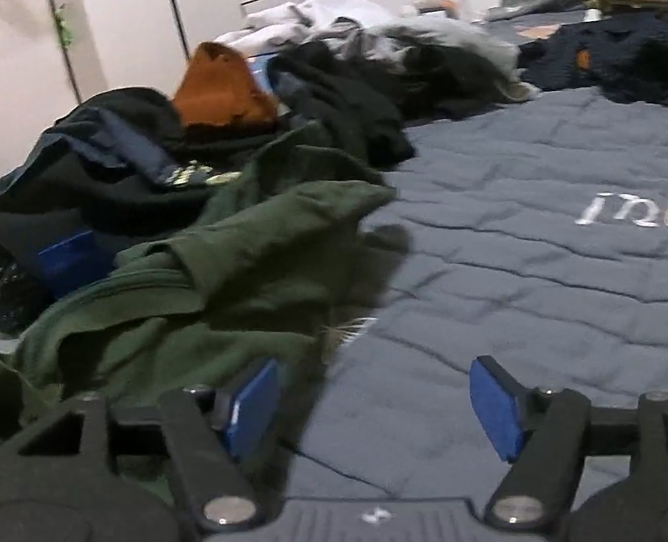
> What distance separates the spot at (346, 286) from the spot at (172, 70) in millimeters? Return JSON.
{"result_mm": 1941}
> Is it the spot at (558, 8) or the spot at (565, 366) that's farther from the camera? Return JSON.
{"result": "spot at (558, 8)"}
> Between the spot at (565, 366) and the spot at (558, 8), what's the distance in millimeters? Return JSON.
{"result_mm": 1447}
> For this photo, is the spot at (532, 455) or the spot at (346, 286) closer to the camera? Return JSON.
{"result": "spot at (532, 455)"}
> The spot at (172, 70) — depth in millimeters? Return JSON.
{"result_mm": 1964}
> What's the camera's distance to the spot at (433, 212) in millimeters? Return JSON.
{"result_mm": 479}
